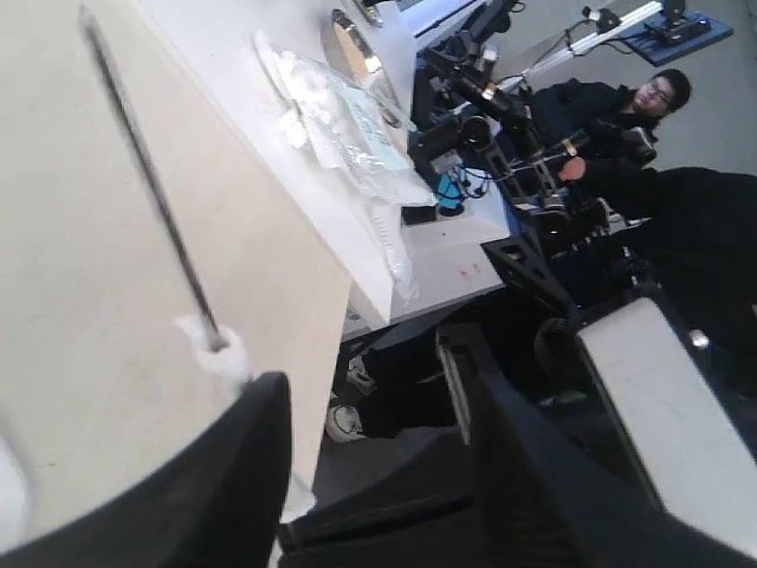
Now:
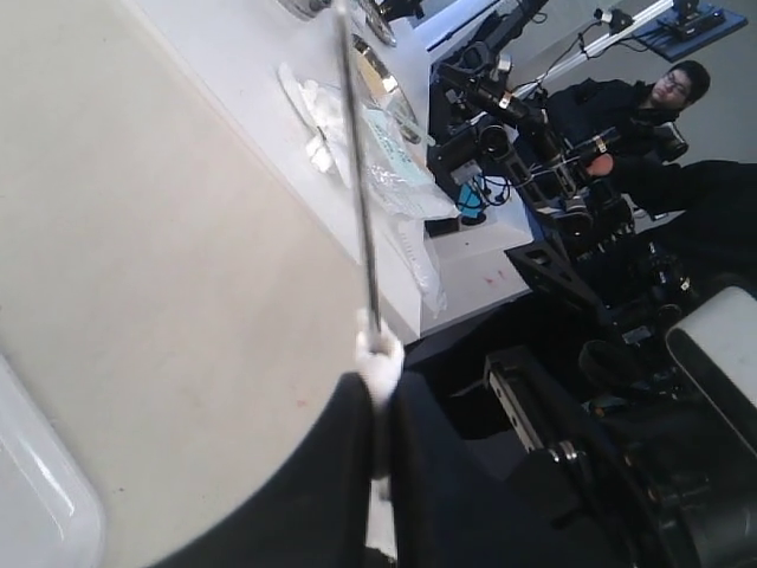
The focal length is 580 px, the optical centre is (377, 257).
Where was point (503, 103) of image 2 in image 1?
[486, 94]
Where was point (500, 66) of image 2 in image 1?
[486, 56]
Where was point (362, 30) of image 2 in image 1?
[347, 6]
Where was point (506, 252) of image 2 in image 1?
[483, 245]
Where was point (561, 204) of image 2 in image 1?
[539, 201]
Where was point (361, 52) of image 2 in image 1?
[344, 29]
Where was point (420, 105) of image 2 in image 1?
[403, 90]
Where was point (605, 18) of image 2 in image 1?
[592, 16]
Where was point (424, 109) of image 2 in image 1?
[407, 94]
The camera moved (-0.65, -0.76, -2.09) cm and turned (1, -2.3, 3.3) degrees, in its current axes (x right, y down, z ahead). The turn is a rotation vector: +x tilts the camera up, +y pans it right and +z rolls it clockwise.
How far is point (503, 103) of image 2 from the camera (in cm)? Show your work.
Same point in image 1: (486, 94)
Lens distortion: small
Without the rotation = (486, 94) rotated by (-1, 2.3, -3.3) degrees = (500, 97)
Disparity in y = 97 - 103 = -6 px, too small to triangulate
Estimated depth: about 123.5 cm
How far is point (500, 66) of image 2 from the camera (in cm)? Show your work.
Same point in image 1: (486, 56)
Lens distortion: small
Without the rotation = (486, 56) rotated by (-1, 2.3, -3.3) degrees = (498, 59)
Disparity in y = 59 - 66 = -7 px, too small to triangulate
Estimated depth: about 119.2 cm
